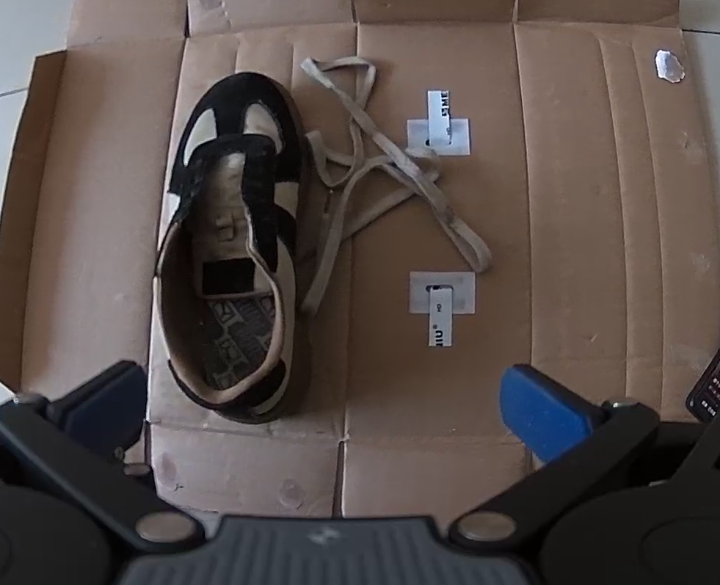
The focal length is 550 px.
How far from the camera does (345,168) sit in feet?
1.307

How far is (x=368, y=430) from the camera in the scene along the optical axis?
1.233 ft

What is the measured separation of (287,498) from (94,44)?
1.435 ft

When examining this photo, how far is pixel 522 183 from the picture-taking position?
0.380m

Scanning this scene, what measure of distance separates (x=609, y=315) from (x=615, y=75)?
18.8cm

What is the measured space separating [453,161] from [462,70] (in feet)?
0.251

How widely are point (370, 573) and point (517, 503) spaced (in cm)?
2.3

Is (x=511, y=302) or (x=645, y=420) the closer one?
(x=645, y=420)

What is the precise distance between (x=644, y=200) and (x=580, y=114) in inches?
3.20

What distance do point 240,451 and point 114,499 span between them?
34.3cm

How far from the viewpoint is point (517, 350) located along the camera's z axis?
36.9 cm

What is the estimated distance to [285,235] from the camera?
0.340 metres

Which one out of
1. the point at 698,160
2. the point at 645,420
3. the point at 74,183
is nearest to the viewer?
the point at 645,420

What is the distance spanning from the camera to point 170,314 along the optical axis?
0.328 meters

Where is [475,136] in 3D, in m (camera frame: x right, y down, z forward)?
(0.087, -0.114, 0.388)

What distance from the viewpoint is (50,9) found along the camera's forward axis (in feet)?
1.513

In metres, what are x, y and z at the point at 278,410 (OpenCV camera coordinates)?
(-0.054, 0.081, 0.362)

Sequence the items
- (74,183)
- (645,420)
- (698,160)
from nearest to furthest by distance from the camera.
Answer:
1. (645,420)
2. (698,160)
3. (74,183)

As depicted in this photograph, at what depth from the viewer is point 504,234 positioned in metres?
0.378

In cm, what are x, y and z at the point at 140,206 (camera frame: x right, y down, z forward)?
(-17.8, -6.8, 41.6)

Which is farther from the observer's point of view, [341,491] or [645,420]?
[341,491]

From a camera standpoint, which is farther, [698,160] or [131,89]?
[131,89]

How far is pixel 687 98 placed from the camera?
36.7 cm
